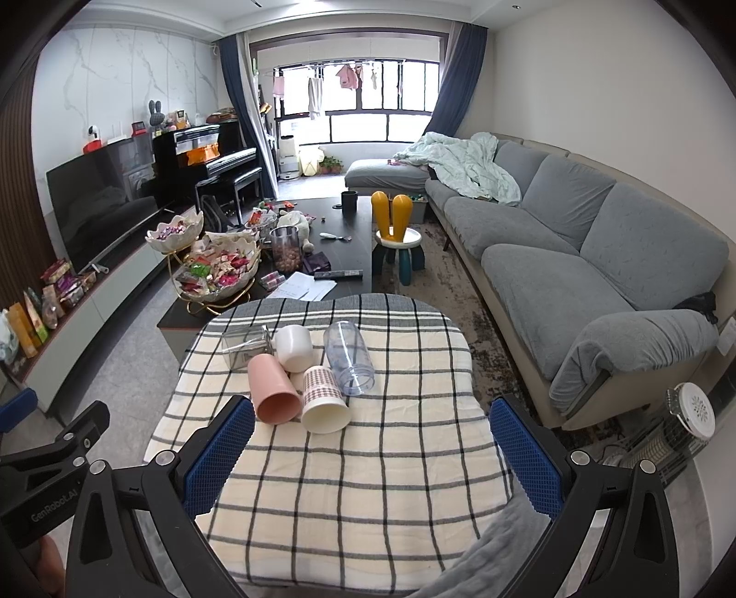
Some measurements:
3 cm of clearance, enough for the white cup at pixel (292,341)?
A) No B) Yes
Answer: A) No
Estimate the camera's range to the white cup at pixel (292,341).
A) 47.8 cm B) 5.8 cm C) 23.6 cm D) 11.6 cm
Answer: A) 47.8 cm
